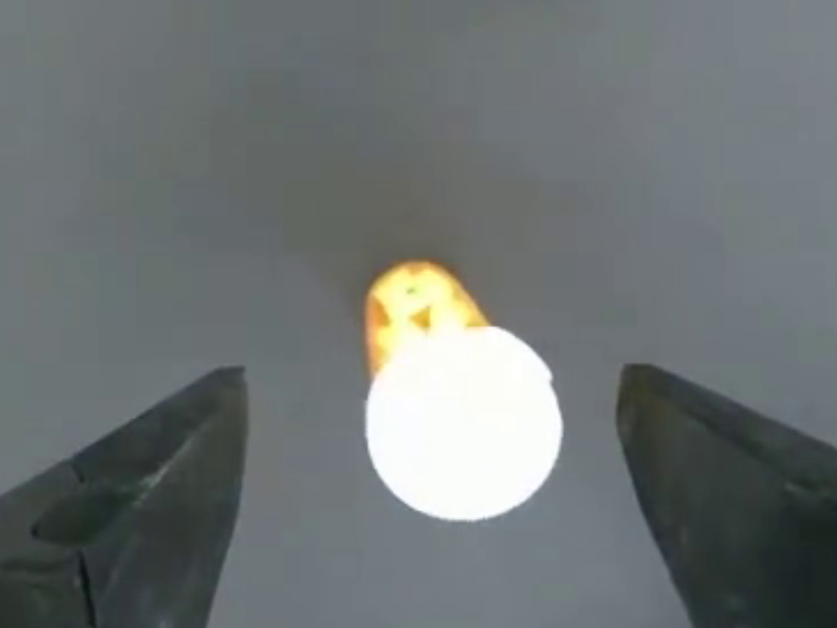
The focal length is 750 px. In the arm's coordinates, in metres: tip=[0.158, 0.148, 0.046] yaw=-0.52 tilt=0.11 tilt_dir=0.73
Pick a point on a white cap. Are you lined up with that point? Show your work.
White cap: at (461, 412)
Where the gripper would land: (430, 393)
Gap right in the image ≈ 0.004 m
Gap up in the image ≈ 0.000 m
Image right, in the arm's axes = (cos(yaw), sin(yaw)) = (cos(-0.52), sin(-0.52)) = (0.868, -0.497)
Image up, in the arm's axes = (-sin(yaw), cos(yaw)) = (0.497, 0.868)
Move = gap right · image right + gap up · image up = 0.004 · (0.868, -0.497) + 0.000 · (0.497, 0.868) = (0.003, -0.002) m
Goal = tip + move = (0.158, 0.148) + (0.003, -0.002) = (0.161, 0.146) m
Length of the move = √(0.003² + (-0.002)²) = 0.004 m
Lined up (within 0.02 m)? 0.004 < 0.02, so yes
